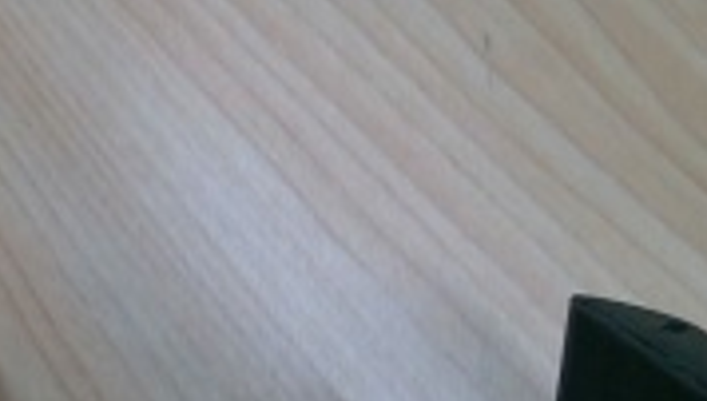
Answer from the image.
quick q: pixel (248,383) under 0.22 meters from the cam?

yes

please estimate depth for pixel (295,339)
Answer in m. Number only.

0.120

How far from pixel (295,339) is pixel (248,383) in m? Number only.

0.010

How far into the scene is pixel (137,295), counting from the camera in m? Number only.

0.113

